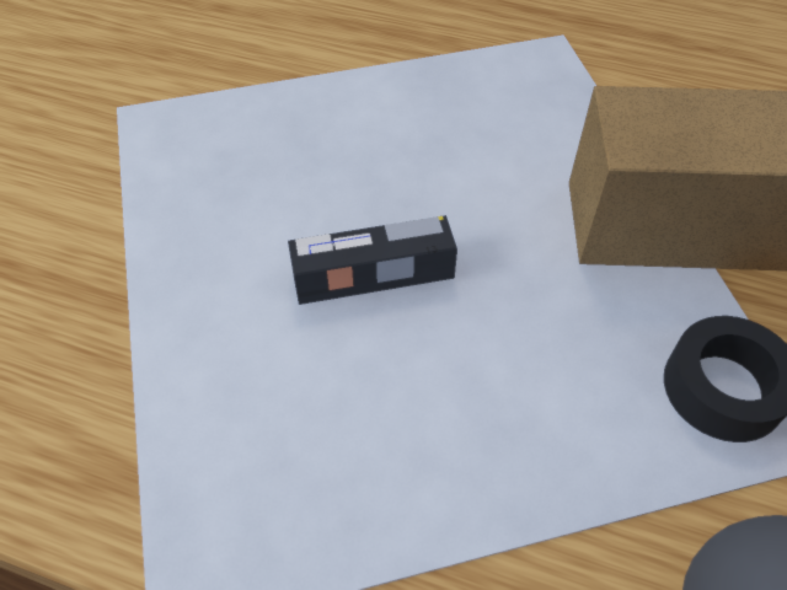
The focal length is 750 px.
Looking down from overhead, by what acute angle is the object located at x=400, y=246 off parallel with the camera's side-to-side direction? ~12 deg
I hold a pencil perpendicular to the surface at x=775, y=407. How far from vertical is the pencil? ~0 deg
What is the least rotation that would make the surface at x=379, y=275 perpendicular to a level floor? ~0 deg
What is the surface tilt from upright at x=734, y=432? ~0 deg
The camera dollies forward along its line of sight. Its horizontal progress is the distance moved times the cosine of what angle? ~54 deg
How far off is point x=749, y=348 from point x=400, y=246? ~160 millimetres
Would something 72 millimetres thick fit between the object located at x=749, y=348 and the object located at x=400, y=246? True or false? true
